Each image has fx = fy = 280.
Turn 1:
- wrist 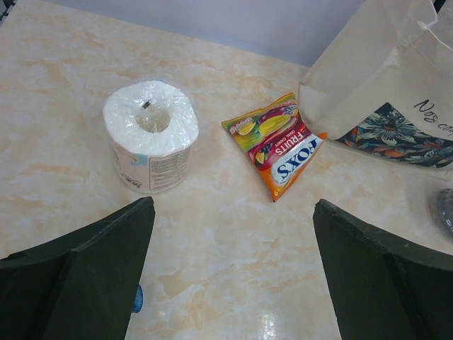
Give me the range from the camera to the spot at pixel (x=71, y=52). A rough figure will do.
46 cm.
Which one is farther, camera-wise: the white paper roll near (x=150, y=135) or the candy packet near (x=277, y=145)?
The candy packet.
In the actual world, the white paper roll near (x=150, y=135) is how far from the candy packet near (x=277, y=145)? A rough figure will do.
19 cm.
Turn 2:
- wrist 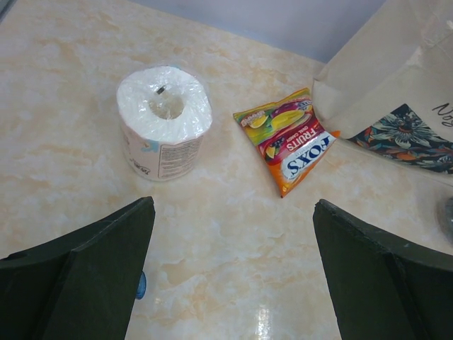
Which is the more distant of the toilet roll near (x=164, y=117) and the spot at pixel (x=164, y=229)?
The spot at pixel (x=164, y=229).
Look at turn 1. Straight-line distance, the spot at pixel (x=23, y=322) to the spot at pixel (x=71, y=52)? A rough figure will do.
51 cm.
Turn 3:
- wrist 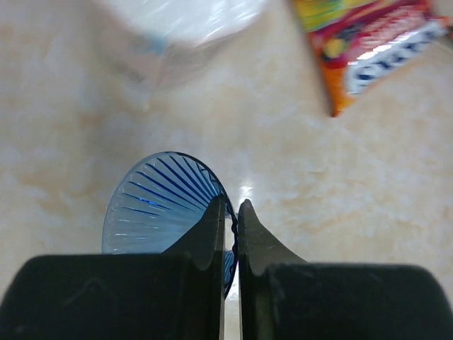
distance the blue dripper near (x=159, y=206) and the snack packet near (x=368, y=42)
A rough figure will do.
23 cm.
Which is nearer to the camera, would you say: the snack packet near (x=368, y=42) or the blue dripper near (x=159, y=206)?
The blue dripper.
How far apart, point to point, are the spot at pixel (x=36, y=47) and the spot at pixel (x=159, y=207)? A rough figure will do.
16 cm.
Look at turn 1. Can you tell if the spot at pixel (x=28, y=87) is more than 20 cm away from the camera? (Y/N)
Y.
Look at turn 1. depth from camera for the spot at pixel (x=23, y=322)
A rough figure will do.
6 cm.
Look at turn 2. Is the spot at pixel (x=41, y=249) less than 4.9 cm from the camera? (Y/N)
N.
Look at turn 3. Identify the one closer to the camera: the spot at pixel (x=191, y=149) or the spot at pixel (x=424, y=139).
The spot at pixel (x=191, y=149).
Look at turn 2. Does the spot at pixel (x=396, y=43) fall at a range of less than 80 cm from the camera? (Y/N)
Y.
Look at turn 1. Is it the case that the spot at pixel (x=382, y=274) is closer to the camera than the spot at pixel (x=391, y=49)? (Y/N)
Y.
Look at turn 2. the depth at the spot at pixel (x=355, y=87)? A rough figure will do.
43 cm.
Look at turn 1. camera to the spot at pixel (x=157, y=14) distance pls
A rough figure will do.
52 cm.
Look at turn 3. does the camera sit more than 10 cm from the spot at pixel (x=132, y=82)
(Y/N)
Y.
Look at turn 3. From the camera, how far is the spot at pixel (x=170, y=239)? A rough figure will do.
18 cm.
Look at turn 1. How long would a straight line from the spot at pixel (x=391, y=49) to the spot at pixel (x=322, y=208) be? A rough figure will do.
30 cm.
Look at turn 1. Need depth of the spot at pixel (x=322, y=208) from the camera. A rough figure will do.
13 cm.
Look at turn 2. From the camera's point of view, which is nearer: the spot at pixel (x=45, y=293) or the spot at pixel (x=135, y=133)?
The spot at pixel (x=45, y=293).
